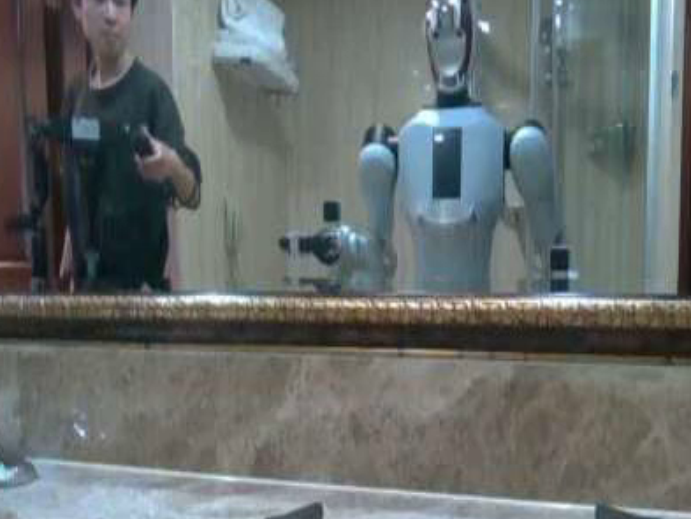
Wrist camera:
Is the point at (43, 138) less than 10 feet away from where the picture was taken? yep
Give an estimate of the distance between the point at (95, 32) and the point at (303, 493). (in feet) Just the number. 5.2
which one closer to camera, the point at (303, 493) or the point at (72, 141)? point at (303, 493)
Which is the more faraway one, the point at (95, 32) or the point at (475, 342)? point at (95, 32)
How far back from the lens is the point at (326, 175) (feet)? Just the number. 10.0
